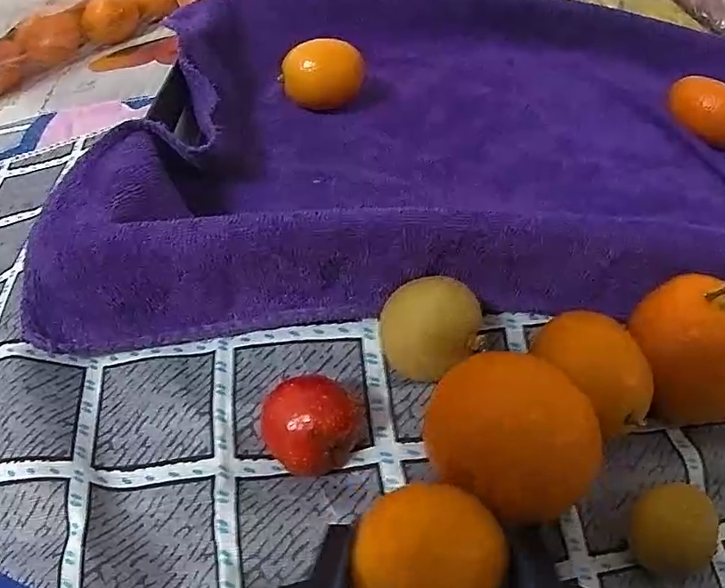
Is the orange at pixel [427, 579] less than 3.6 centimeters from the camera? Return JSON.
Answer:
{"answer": false}
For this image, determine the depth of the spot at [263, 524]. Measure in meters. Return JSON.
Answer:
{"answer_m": 0.119}
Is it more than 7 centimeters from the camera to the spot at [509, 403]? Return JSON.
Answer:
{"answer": true}
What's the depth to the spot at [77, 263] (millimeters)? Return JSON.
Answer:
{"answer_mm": 138}
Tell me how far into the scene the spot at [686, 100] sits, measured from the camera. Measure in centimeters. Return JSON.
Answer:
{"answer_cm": 22.6}
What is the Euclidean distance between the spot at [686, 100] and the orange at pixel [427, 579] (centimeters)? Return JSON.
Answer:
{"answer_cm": 25.2}
